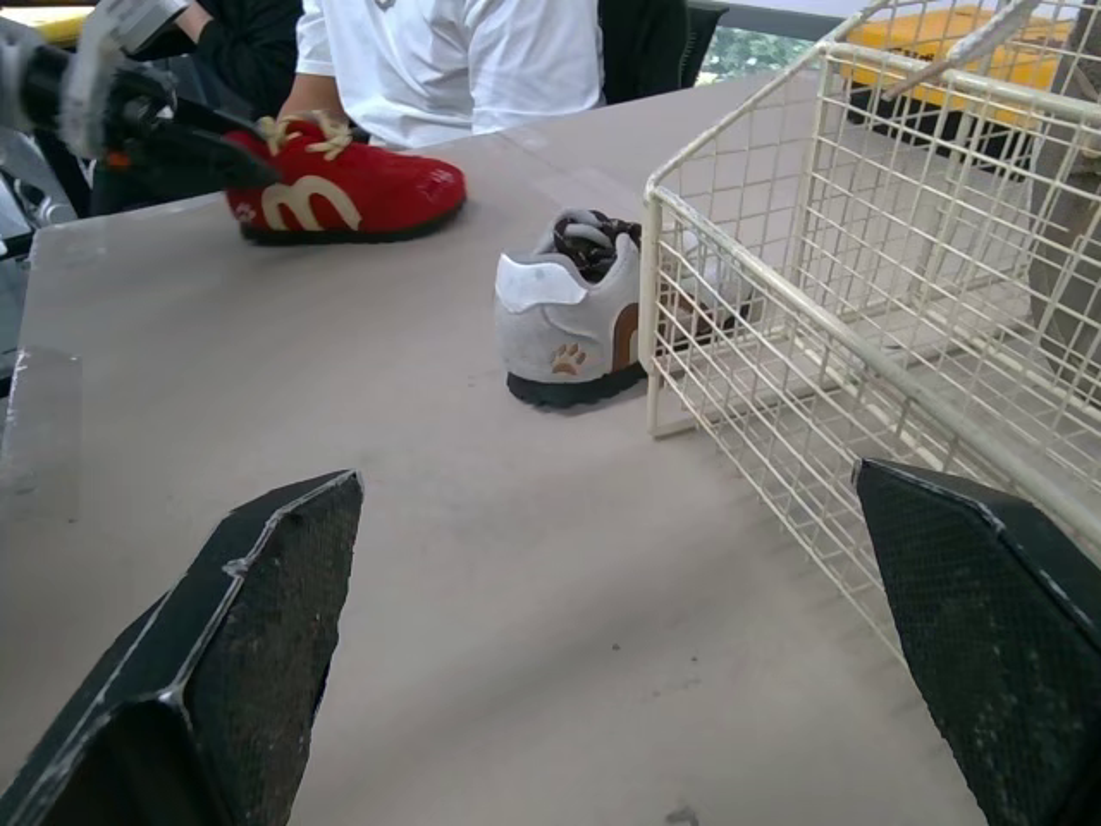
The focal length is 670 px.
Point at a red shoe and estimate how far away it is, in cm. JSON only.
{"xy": [346, 190], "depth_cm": 43.1}
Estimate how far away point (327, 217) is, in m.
0.439
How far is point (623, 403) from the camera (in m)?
0.290
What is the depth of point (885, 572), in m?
0.094
